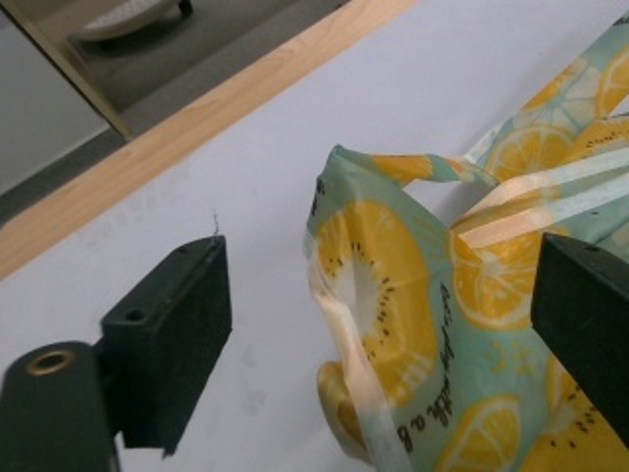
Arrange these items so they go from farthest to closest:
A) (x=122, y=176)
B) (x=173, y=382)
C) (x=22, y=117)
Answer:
(x=22, y=117) → (x=122, y=176) → (x=173, y=382)

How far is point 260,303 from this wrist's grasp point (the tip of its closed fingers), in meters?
0.137

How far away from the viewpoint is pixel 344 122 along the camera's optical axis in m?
0.293

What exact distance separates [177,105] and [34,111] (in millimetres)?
377

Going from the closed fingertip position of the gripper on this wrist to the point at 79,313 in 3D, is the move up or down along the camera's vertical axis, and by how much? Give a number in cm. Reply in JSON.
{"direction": "down", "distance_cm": 4.0}

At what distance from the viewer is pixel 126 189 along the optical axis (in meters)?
0.337

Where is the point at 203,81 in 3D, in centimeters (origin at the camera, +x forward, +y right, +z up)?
(138.4, -35.4, 49.5)

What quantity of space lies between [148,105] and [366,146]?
4.284 feet

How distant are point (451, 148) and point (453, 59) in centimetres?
8.3

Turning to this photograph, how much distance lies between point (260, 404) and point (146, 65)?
1.571 meters

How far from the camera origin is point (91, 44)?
167.3 cm

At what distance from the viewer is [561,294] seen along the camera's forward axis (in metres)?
0.080

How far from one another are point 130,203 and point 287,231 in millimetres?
125

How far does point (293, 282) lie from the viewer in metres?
0.240

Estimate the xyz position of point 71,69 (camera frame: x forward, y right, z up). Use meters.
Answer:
(1.148, -0.636, 0.437)

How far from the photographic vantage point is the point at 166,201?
0.299 meters

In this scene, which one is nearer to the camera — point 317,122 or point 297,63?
point 317,122

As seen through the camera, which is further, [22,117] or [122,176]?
[22,117]

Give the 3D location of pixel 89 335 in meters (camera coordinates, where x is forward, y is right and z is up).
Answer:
(0.259, -0.133, -0.059)

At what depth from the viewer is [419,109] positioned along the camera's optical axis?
0.282 m

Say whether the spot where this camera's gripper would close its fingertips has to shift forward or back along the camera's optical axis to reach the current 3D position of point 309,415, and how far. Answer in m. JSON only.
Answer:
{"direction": "forward", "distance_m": 0.088}

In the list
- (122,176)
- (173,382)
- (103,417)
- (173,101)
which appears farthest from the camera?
(173,101)

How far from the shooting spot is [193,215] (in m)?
0.286

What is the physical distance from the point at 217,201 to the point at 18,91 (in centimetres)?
112.0

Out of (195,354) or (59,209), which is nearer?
(195,354)

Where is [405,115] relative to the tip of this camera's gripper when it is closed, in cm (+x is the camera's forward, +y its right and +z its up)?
(17.0, 4.6, 8.8)

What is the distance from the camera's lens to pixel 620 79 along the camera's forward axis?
0.192 metres
